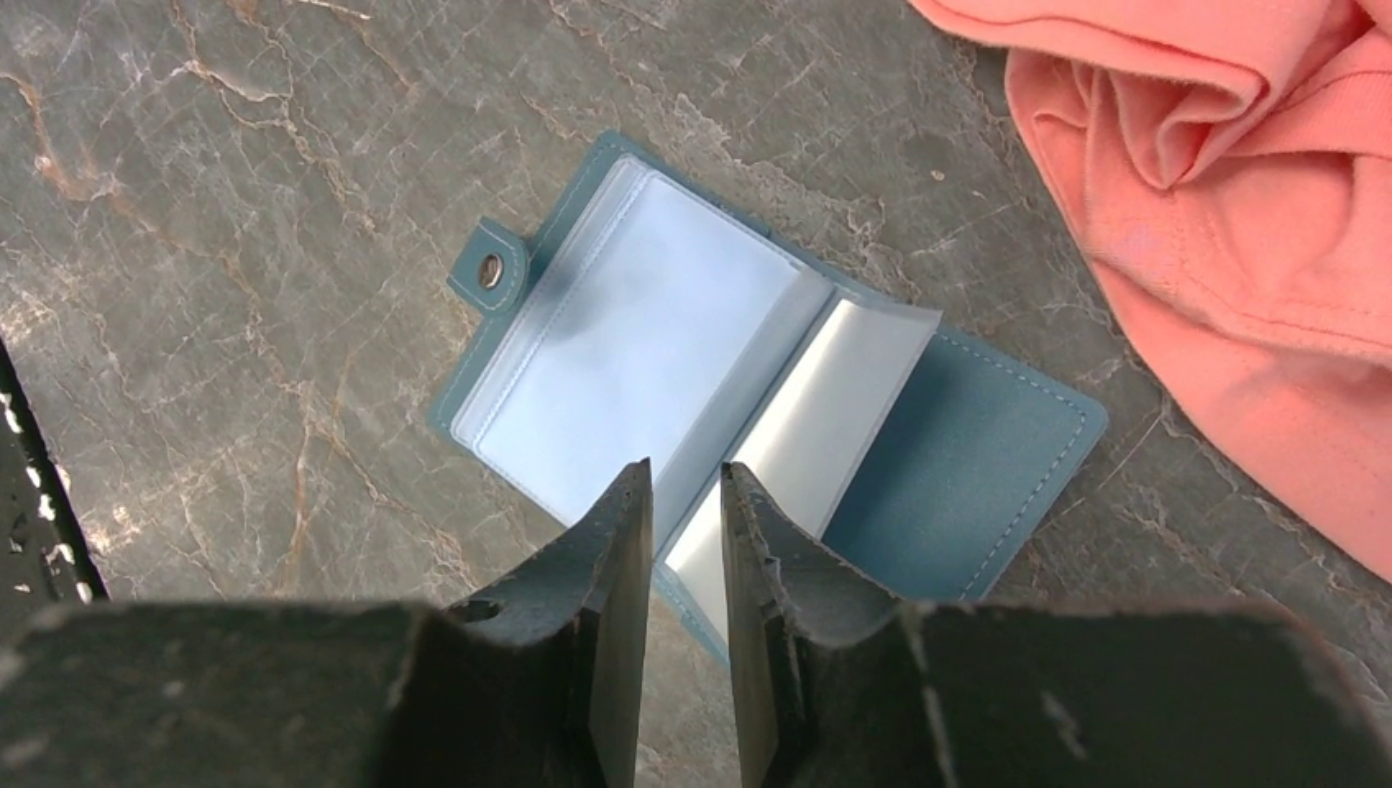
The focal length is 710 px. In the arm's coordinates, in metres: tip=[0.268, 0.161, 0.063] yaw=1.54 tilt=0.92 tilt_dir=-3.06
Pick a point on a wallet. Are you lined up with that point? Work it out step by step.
Wallet: at (678, 345)
Going straight down, the gripper lands at: (709, 461)
Gap right in the picture: about -0.009 m
Gap up in the picture: about 0.032 m
Picture right, in the arm's axes = (cos(yaw), sin(yaw)) = (cos(1.54), sin(1.54)) = (0.031, 1.000)
Picture up, in the arm's axes = (-sin(yaw), cos(yaw)) = (-1.000, 0.031)
Move = gap right * picture right + gap up * picture up = -0.009 * (0.031, 1.000) + 0.032 * (-1.000, 0.031) = (-0.032, -0.008) m
Target = tip + move = (0.268, 0.161) + (-0.032, -0.008) = (0.236, 0.153) m
Length of the move = sqrt((-0.032)^2 + (-0.008)^2) = 0.033 m
Lined up (within 0.02 m)? 0.033 >= 0.02, so no
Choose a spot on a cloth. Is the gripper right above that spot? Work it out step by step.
Cloth: at (1200, 107)
Going straight down, the gripper lands at: (709, 461)
Gap right in the picture: about 0.110 m
Gap up in the picture: about 0.079 m
Picture right, in the arm's axes = (cos(yaw), sin(yaw)) = (cos(1.54), sin(1.54)) = (0.031, 1.000)
Picture up, in the arm's axes = (-sin(yaw), cos(yaw)) = (-1.000, 0.031)
Move = gap right * picture right + gap up * picture up = 0.110 * (0.031, 1.000) + 0.079 * (-1.000, 0.031) = (-0.076, 0.112) m
Target = tip + move = (0.268, 0.161) + (-0.076, 0.112) = (0.192, 0.273) m
Length of the move = sqrt((-0.076)^2 + 0.112^2) = 0.135 m
Lined up (within 0.02 m)? 0.135 >= 0.02, so no
